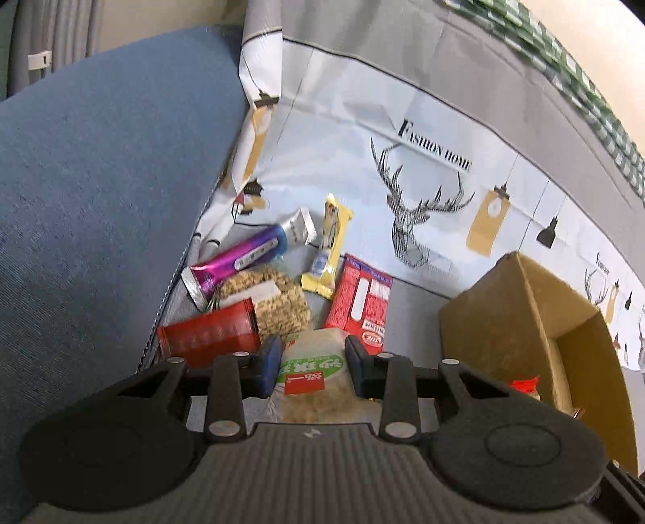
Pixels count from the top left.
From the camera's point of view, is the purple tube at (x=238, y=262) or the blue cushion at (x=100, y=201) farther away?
purple tube
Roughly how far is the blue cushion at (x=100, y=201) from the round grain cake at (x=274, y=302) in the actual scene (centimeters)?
16.4
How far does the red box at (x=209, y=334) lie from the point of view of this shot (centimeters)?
20.7
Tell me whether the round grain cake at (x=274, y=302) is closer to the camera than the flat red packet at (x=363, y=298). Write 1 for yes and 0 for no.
1
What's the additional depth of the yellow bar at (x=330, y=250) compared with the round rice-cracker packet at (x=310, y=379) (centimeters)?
18.8
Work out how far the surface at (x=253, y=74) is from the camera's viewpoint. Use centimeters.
26.8
